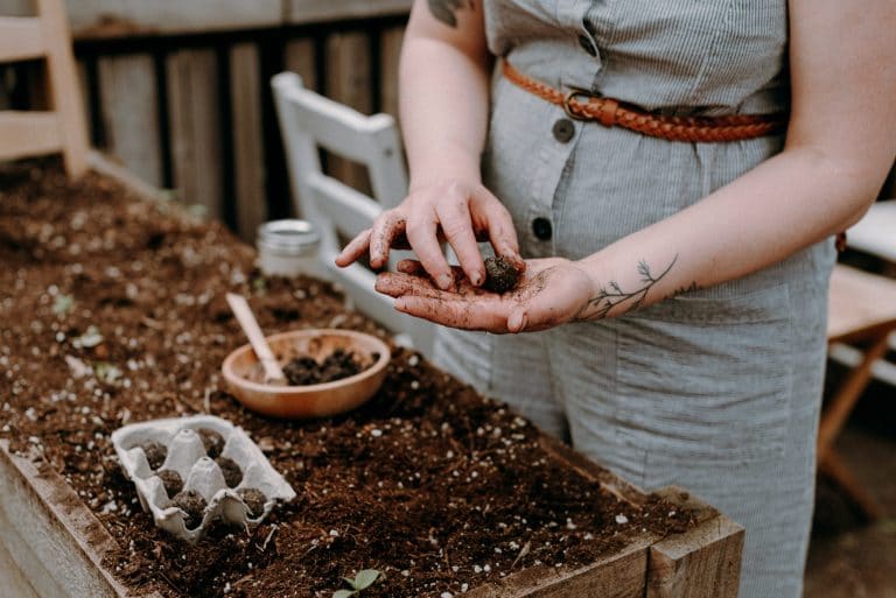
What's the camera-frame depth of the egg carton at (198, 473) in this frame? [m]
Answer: about 1.26m
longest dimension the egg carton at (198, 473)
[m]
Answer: about 0.16m
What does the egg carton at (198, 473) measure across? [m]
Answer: about 0.10m
